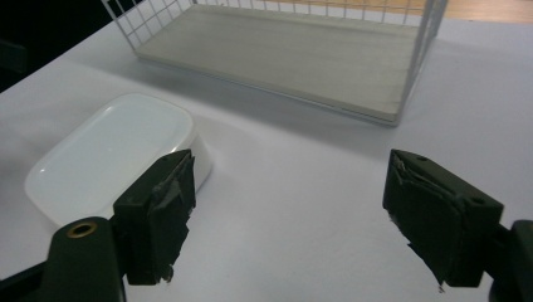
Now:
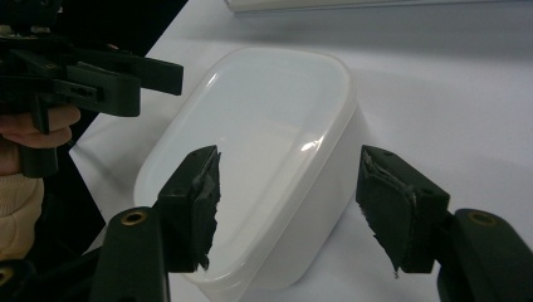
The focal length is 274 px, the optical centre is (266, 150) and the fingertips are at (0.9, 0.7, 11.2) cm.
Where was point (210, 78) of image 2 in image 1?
[106, 108]
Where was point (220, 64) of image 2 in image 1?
[115, 100]
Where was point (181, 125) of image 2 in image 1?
[78, 137]
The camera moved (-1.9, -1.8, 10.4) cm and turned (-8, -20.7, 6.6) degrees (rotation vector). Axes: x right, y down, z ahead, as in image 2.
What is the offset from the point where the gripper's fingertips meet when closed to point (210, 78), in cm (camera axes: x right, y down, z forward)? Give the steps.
In image 1: (106, 108)
Lens distortion: small
Without the rotation = (106, 108) rotated by (8, 20.7, -6.6) degrees = (212, 87)
Parallax in y = 87 - 78 = 9 px, too small to triangulate
Estimated depth ≈ 18.3 cm
Right of the camera = (x - centre x) · depth / focal length = (210 - 266) · 18.3 / 274 = -3.7 cm
Down from the camera = (y - centre y) · depth / focal length = (78 - 150) · 18.3 / 274 = -4.8 cm
Offset = (right, down, depth) - fingertips = (-3.7, -4.8, 18.3) - (0.9, 0.7, 11.2) = (-4.6, -5.5, 7.1) cm
Between the fingers? no
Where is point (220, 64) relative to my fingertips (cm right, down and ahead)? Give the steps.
In image 1: (115, 100)
Lens distortion: small
Without the rotation = (115, 100) rotated by (8, 20.7, -6.6) degrees = (218, 78)
Parallax in y = 78 - 64 = 14 px
Pixels from centre = 78 - 150 = -72 px
Depth = (focal length · move down - pixels from centre · move ahead) / parallax = (274 · (-1.8) - (-72) · 10.4) / 14 = (-493.2 - (-748.8)) / 14 = 255.6 / 14 = 18.3 cm
Right of the camera = (x - centre x) · depth / focal length = (220 - 266) · 18.3 / 274 = -3.1 cm
Down from the camera = (y - centre y) · depth / focal length = (64 - 150) · 18.3 / 274 = -5.7 cm
Offset = (right, down, depth) - fingertips = (-3.1, -5.7, 18.3) - (0.9, 0.7, 11.2) = (-4.0, -6.4, 7.1) cm
Between the fingers? no
